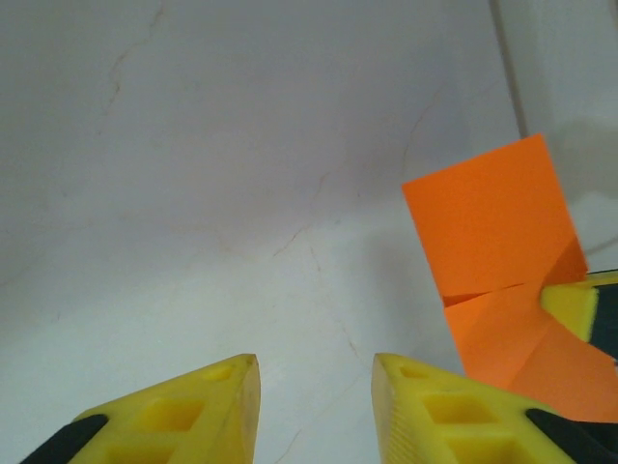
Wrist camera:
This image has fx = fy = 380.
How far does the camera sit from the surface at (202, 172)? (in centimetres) 25.9 cm.
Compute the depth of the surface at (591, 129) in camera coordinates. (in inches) 22.3 in.
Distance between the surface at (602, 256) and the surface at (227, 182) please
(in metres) 0.630 m.
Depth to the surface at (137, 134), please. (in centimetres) 23.5 cm.
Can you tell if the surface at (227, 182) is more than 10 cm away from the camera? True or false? True.
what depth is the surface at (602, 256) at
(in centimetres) 60.4 cm.
